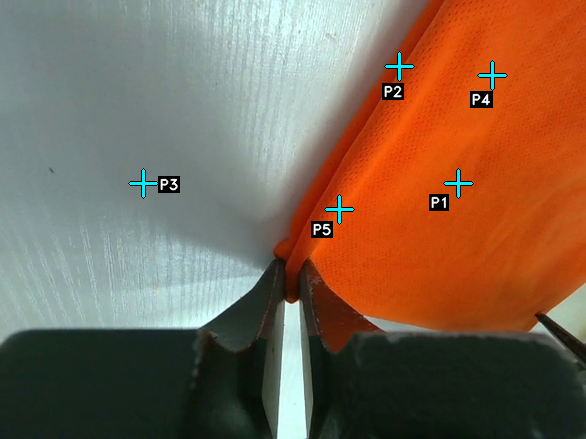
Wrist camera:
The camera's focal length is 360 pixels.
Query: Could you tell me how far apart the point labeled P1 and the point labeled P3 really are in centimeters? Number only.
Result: 12.6
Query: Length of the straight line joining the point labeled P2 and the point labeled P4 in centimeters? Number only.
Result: 4.0
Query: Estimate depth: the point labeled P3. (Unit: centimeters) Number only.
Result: 10.8
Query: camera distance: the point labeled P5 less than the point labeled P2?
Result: No
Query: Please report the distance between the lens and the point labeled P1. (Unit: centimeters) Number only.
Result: 15.5
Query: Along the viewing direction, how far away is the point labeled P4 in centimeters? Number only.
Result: 12.9
